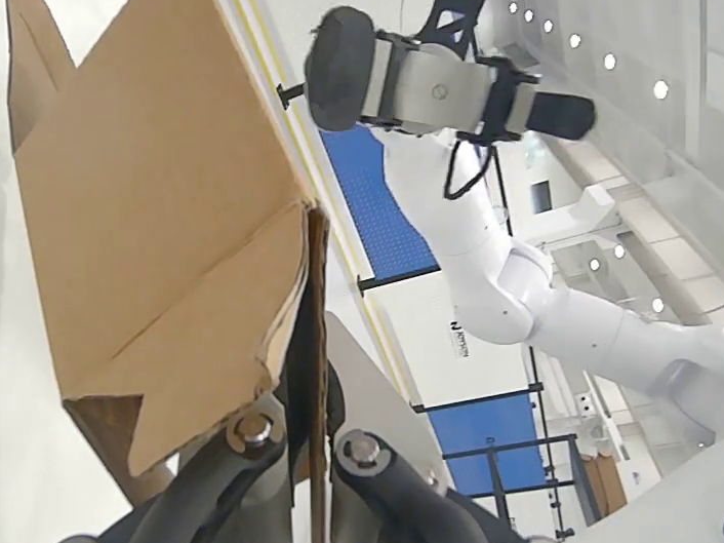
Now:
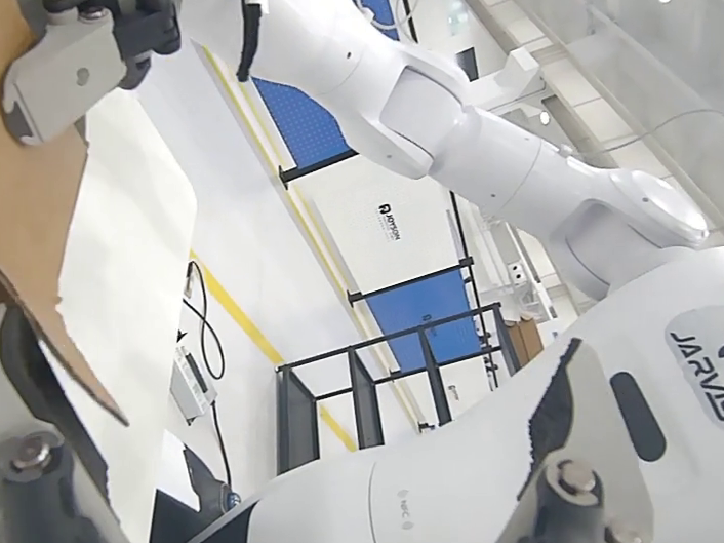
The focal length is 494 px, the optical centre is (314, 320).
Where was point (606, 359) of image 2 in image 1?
[722, 502]
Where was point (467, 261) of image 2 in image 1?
[536, 386]
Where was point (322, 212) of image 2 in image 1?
[393, 323]
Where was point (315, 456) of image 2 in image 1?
out of view
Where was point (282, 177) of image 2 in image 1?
[360, 285]
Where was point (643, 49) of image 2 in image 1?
out of view
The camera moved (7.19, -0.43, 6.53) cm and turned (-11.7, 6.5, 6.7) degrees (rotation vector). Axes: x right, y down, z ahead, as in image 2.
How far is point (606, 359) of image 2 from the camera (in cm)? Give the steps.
In image 1: (722, 502)
Lens distortion: too large to triangulate
Depth ≈ 39.0 cm
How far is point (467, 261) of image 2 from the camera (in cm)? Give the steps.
In image 1: (536, 386)
Lens distortion: small
Without the rotation = (536, 386) rotated by (11.7, -6.5, -6.7) degrees = (471, 262)
Shift in x = 471 - 467 = 4 px, too small to triangulate
Depth ≈ 371.3 cm
